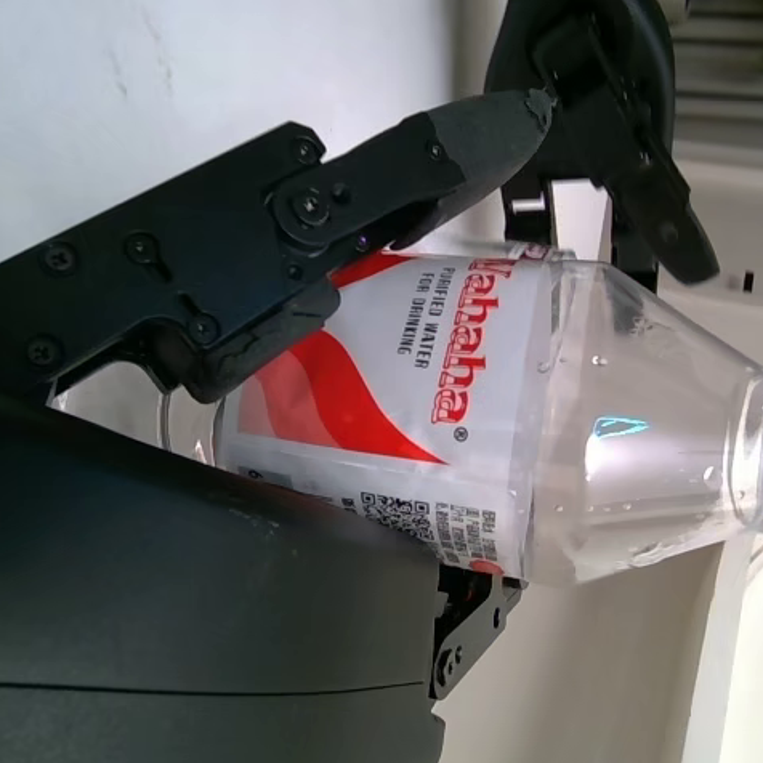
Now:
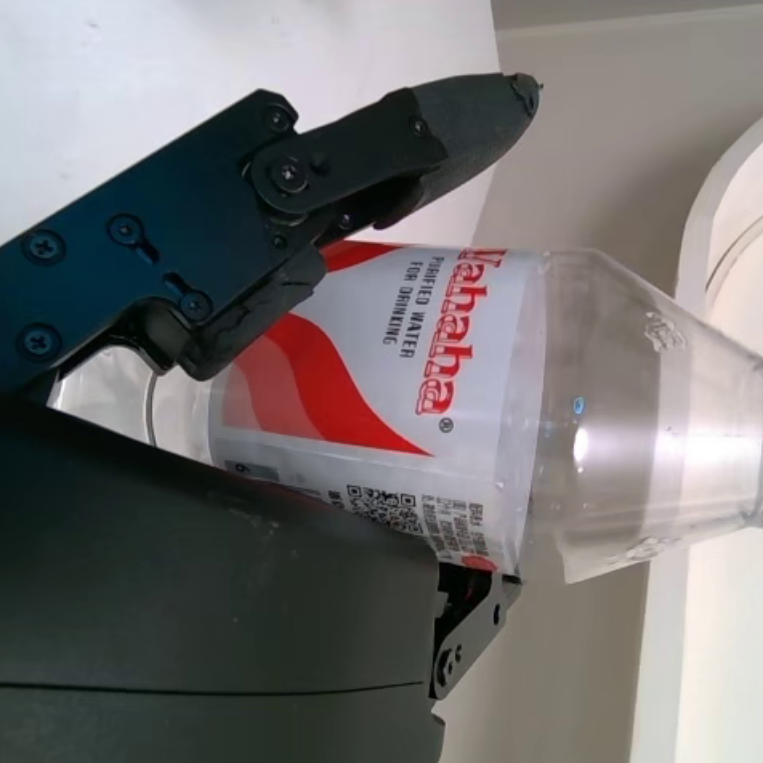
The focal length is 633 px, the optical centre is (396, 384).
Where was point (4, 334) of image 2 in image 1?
on the gripper
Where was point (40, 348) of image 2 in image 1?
on the gripper
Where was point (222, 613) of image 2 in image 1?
on the gripper
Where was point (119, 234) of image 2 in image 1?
on the gripper
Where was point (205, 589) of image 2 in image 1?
on the gripper
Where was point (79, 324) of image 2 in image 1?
on the gripper
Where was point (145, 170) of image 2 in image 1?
on the gripper
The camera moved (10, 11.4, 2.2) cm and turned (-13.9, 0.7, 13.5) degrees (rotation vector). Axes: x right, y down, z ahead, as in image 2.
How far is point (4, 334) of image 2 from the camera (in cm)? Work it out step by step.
Match in image 1: it moves with the camera, so can't triangulate
Estimated depth ~ 6.5 cm
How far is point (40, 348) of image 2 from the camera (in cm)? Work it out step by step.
Match in image 1: it moves with the camera, so can't triangulate
Estimated depth ~ 6.7 cm
